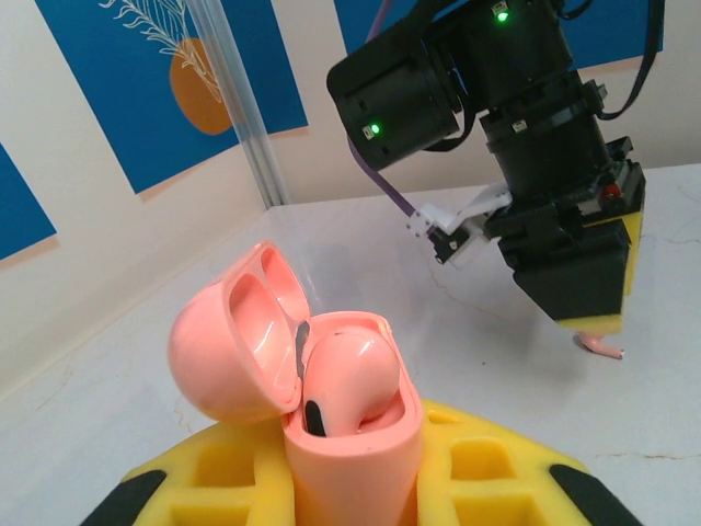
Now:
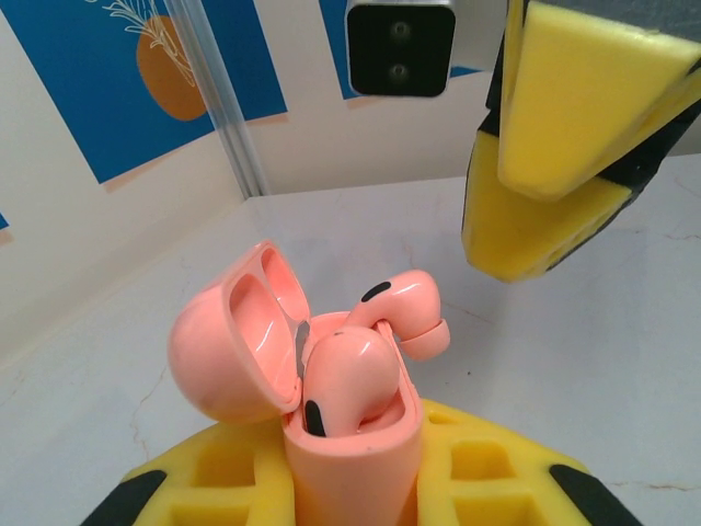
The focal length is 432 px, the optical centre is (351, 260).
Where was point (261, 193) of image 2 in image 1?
[282, 202]
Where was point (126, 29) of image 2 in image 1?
[160, 51]
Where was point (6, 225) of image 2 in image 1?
[54, 232]
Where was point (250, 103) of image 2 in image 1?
[272, 117]
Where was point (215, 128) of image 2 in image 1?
[239, 141]
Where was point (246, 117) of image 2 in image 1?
[269, 131]
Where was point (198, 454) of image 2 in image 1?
on the gripper
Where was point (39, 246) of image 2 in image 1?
[83, 251]
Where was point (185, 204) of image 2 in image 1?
[212, 213]
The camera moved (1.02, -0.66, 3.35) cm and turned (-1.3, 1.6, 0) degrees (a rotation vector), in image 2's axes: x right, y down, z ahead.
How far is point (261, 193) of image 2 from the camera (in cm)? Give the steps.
In image 1: (282, 202)
Lens distortion: small
With the camera's turn undone = (282, 202) rotated by (1.3, -1.6, 0) degrees = (269, 192)
Shift in x = 269 - 261 = 8 px, too small to triangulate
Depth by eye ≈ 84.0 cm
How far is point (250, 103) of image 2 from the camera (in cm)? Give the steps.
In image 1: (272, 117)
Lens distortion: small
With the camera's turn undone = (272, 117) rotated by (1.3, -1.6, 0) degrees = (259, 105)
Shift in x = 259 - 250 = 9 px, too small to triangulate
Depth by eye ≈ 76.4 cm
